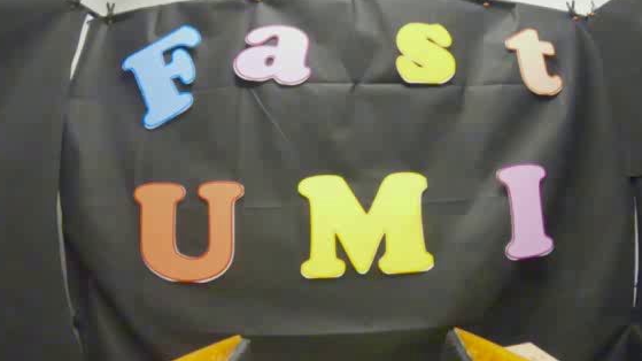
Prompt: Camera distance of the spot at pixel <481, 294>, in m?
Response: 0.884 m from the camera.

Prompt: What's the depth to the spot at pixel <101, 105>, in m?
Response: Its depth is about 1.011 m.

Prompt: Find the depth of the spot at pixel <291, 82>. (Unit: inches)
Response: That's 40.6 in.

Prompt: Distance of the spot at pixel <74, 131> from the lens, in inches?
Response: Around 37.9 in.

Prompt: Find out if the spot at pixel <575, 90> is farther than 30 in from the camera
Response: yes

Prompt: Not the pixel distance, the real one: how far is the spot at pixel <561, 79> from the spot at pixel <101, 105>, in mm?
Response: Roughly 1521 mm in a straight line.

